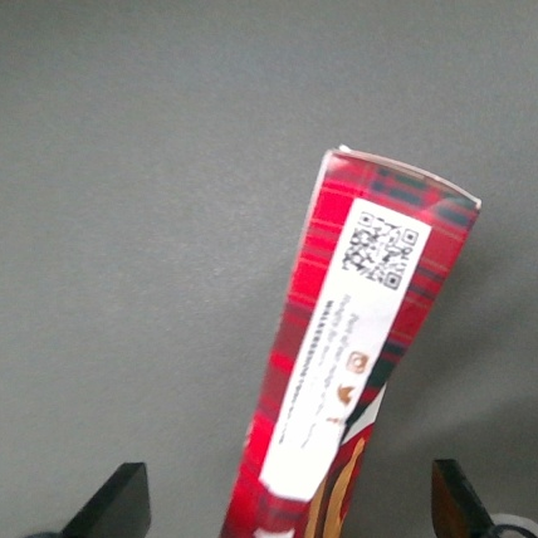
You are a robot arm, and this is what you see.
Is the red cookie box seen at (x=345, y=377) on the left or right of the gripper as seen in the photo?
right

